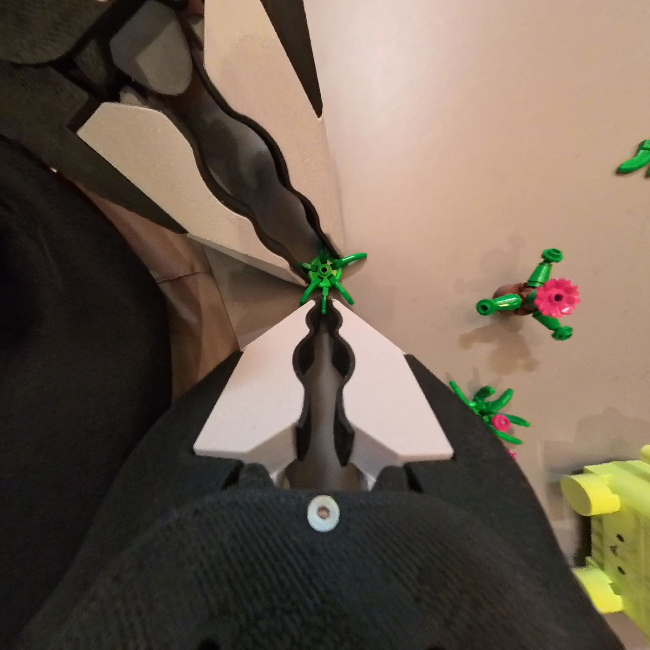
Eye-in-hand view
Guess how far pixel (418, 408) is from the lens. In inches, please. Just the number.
3

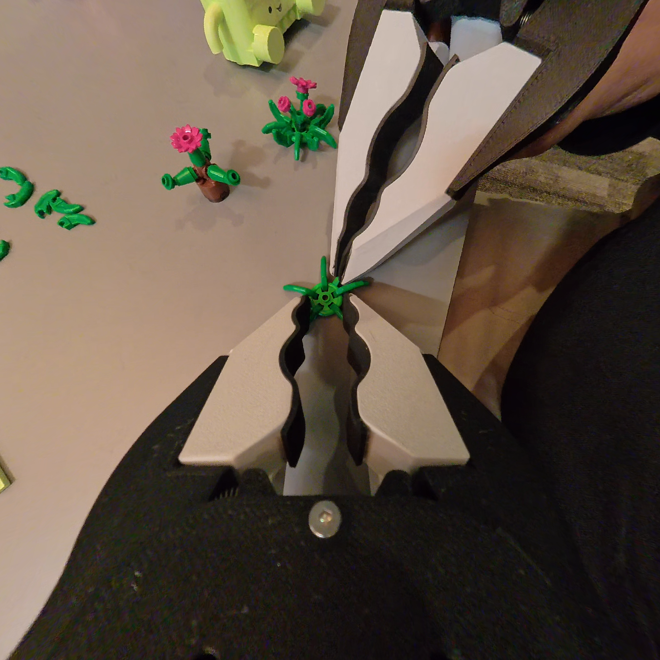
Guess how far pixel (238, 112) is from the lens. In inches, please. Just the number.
7

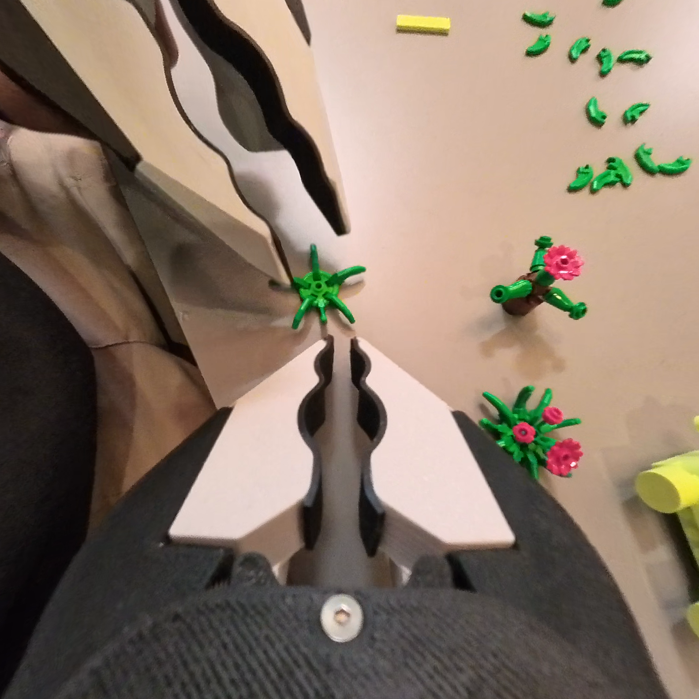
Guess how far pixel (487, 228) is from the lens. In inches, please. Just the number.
8

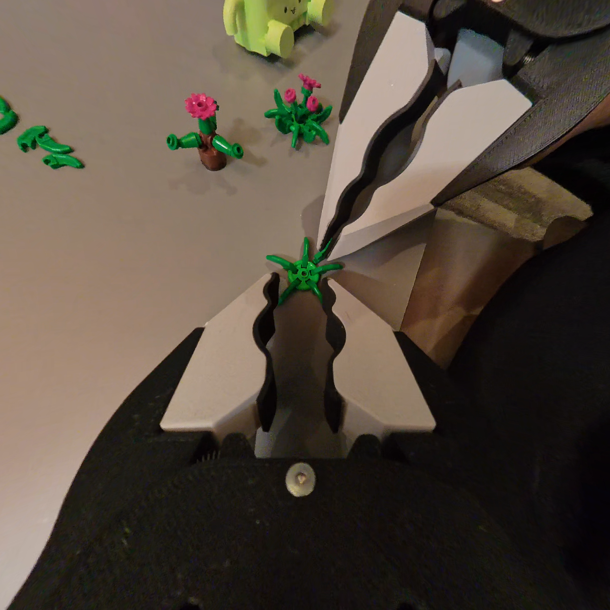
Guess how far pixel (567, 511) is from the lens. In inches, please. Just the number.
5

